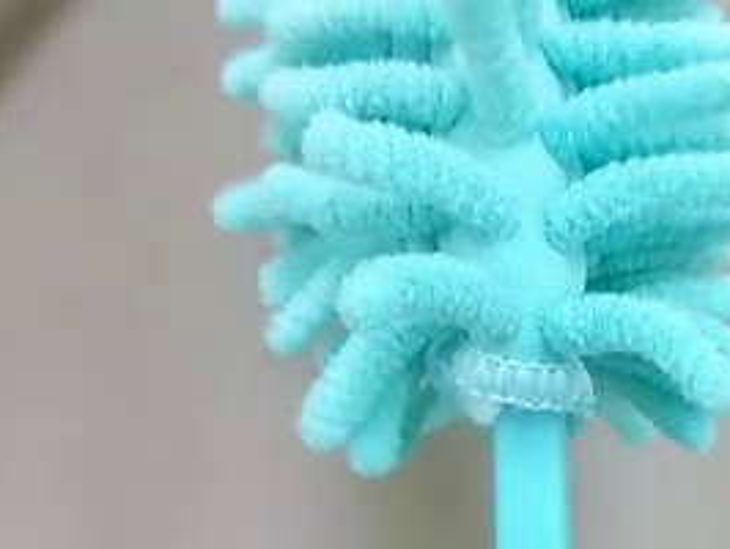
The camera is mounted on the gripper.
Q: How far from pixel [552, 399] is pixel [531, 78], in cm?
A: Roughly 4.0 centimetres.
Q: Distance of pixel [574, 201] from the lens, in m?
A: Roughly 0.120 metres.
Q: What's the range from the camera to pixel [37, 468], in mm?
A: Roughly 342 millimetres.
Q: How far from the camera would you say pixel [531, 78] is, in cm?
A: Roughly 12.1 centimetres.
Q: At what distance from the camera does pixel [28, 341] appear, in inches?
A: Roughly 14.5 inches.
